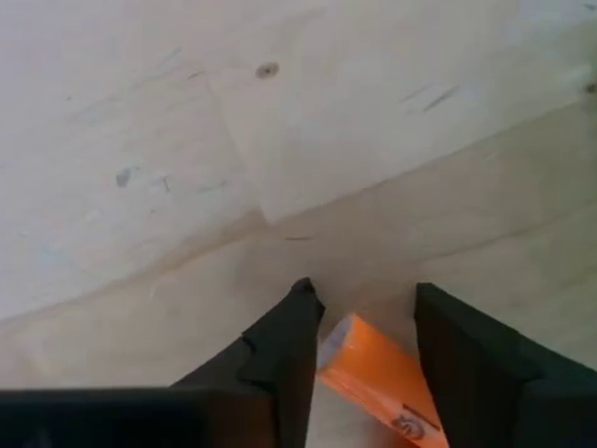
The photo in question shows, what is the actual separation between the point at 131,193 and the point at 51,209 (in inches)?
0.77

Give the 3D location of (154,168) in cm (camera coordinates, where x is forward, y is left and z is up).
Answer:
(9.9, 3.4, 1.3)

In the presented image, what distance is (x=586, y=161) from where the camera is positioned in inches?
3.51

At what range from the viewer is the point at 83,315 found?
0.347 feet

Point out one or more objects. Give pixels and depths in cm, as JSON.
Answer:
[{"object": "orange marker", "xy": [373, 381], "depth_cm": 9.7}]

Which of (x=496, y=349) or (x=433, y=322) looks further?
(x=433, y=322)

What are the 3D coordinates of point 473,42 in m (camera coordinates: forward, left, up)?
(0.087, -0.039, 0.040)

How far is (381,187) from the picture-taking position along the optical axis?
0.095 metres

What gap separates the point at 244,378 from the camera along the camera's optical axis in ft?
0.198

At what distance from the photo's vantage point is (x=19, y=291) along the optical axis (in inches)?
4.17

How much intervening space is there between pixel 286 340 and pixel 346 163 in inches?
1.70

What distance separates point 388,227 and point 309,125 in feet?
0.101

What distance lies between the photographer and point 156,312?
0.349ft

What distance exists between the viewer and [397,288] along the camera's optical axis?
0.100m

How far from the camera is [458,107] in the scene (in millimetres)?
90

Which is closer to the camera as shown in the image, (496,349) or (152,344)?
(496,349)

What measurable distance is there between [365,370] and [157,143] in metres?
0.073
